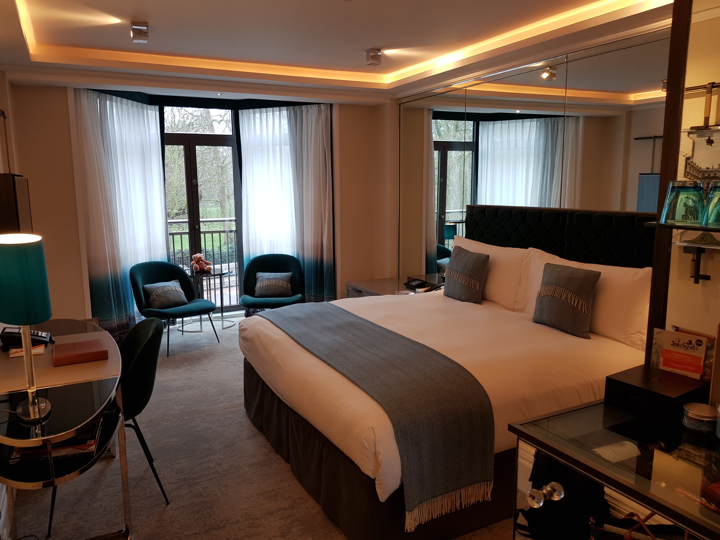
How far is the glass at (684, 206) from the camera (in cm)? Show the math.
Edges: (682, 180), (682, 225)
True size ≈ 9.9 cm
Size in the image = 225 - 180 = 45 px
Focal length ≈ 540 px
Distance = focal length * true size / size in the image = 540 * 9.9 / 45 = 118.8 cm
